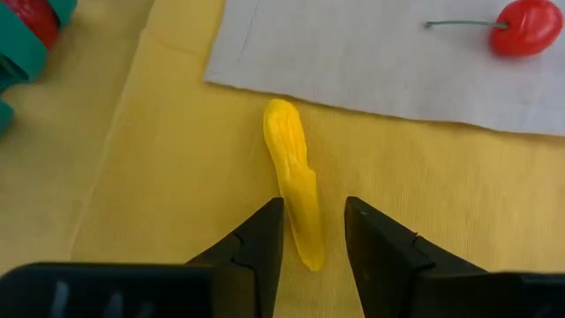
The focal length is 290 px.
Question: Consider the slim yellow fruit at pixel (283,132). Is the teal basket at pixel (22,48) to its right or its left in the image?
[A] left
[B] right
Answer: [A] left

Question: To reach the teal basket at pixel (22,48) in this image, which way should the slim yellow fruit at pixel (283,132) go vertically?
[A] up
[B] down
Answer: [A] up

